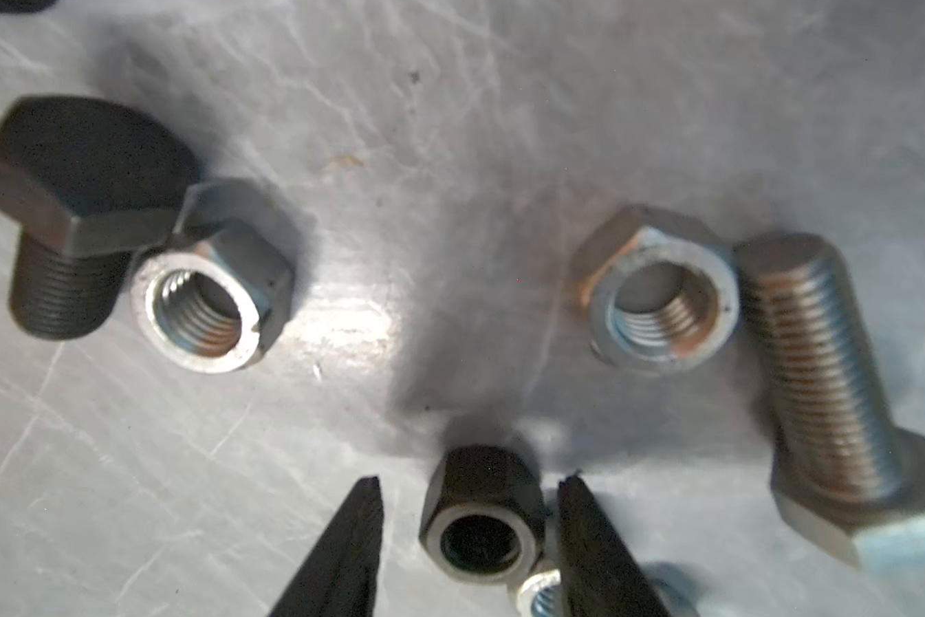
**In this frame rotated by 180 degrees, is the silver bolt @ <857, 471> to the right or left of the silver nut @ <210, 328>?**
Left.

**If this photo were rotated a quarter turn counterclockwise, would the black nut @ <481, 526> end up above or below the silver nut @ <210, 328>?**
Above.

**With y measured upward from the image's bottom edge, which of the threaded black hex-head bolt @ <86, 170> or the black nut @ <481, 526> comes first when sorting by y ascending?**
The black nut.

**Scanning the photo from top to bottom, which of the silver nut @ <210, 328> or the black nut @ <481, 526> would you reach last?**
The black nut.

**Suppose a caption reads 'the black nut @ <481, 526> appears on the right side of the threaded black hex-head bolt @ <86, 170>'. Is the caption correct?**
Yes.

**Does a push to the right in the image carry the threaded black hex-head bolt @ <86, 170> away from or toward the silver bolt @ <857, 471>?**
Toward.

